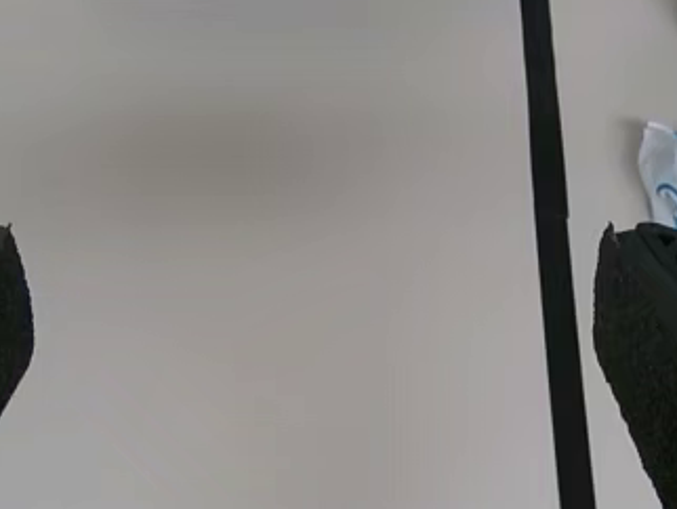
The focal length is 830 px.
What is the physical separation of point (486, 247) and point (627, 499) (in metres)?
0.15

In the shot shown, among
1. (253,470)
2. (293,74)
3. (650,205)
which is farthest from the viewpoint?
(293,74)

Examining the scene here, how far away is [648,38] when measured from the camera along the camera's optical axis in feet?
1.68

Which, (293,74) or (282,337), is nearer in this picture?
(282,337)

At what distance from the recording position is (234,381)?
0.44 metres

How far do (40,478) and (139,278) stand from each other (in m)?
0.11

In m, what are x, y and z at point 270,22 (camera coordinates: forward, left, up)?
(0.520, 0.043, 0.148)

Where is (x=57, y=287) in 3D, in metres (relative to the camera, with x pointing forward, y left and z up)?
(0.460, 0.153, -0.017)

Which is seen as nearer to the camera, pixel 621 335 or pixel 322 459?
pixel 621 335

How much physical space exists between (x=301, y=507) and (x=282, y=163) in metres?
0.19

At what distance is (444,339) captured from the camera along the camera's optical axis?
1.457 ft

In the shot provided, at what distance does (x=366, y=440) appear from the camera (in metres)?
0.43

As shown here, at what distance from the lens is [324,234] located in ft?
1.53

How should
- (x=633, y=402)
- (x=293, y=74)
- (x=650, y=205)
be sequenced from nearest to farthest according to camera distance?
(x=633, y=402), (x=650, y=205), (x=293, y=74)

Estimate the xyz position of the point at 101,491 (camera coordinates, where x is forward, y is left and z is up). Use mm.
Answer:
(421, 117, -116)

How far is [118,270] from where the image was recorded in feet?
1.52

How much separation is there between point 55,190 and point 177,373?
0.435 ft

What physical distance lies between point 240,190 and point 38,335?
13.4 centimetres

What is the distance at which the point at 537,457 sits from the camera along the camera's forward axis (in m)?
0.42

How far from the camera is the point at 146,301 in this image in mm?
456

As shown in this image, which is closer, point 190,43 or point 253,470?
point 253,470

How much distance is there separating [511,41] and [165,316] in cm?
27.0

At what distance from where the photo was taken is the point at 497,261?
0.46 meters
